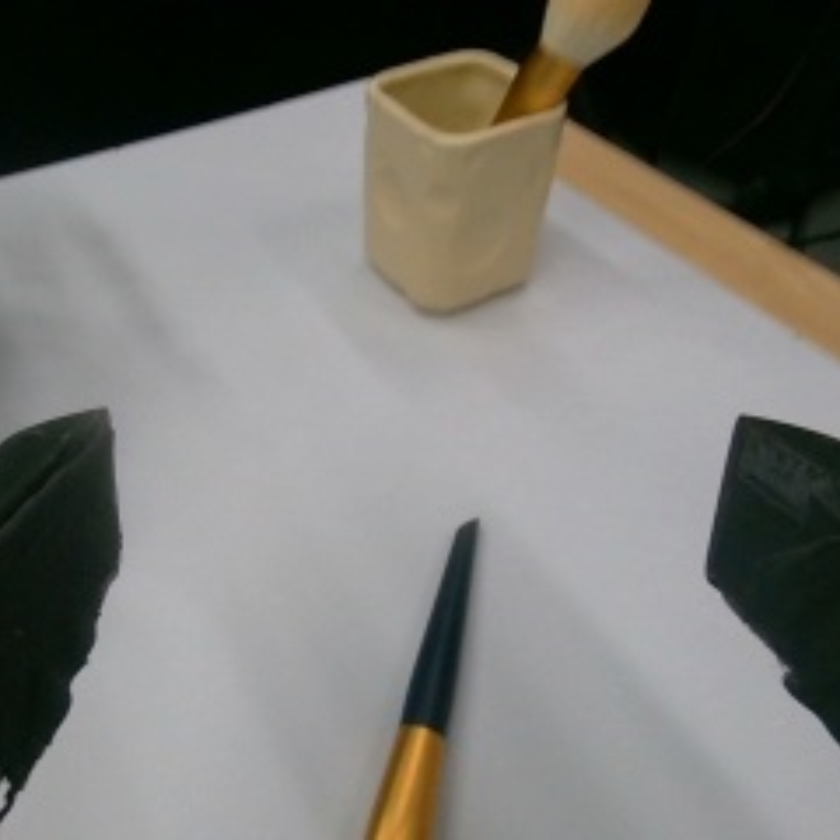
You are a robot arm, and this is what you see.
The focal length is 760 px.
Okay, and how long is the cup (metres)?
0.137 m
how wide the cup is (metres)?
0.096 m
Give me the direct distance from the makeup brush located at (568, 54) to the cup located at (460, 169). I need it in metres.
0.069 m
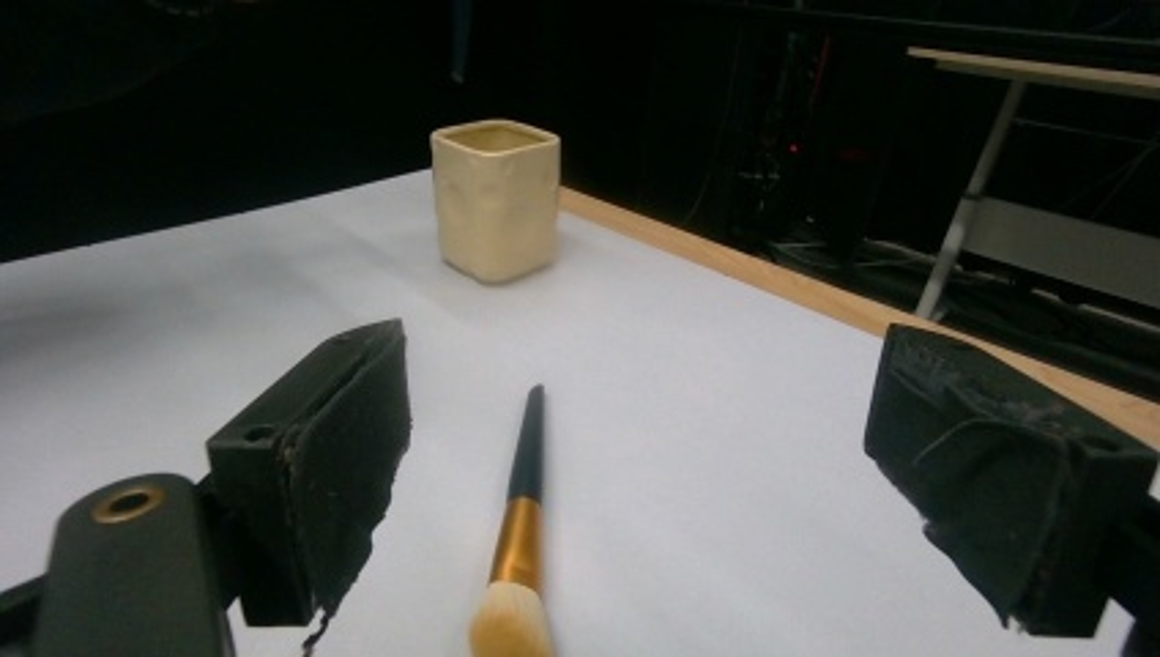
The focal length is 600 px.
Give me the direct distance from the makeup brush located at (510, 625) to the cup located at (493, 157). I need it in metres.
0.308 m
